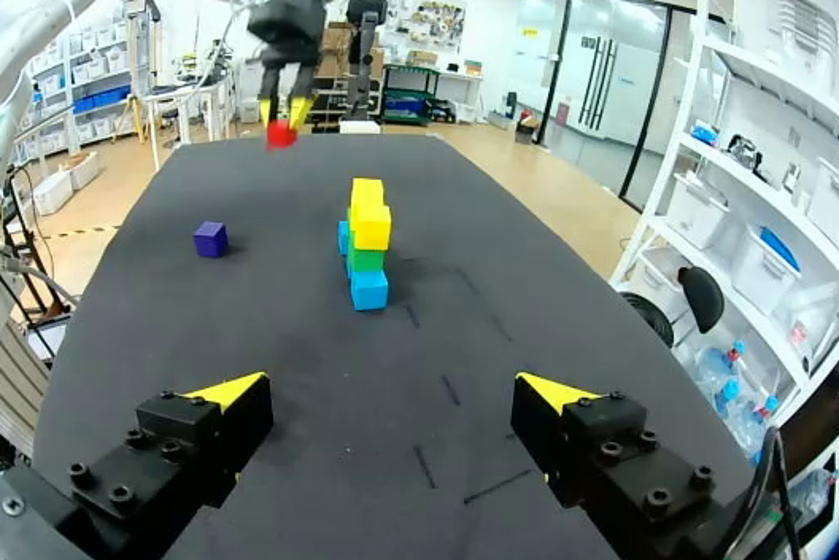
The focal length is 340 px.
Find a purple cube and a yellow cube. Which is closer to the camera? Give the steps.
Purple cube: pixel (212, 236), depth ≈ 33.7 cm
Yellow cube: pixel (371, 220), depth ≈ 28.9 cm
Comparison: 28.9 < 33.7
Closer: yellow cube
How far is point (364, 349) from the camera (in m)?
0.283
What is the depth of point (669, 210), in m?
1.114
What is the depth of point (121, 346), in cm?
22.9
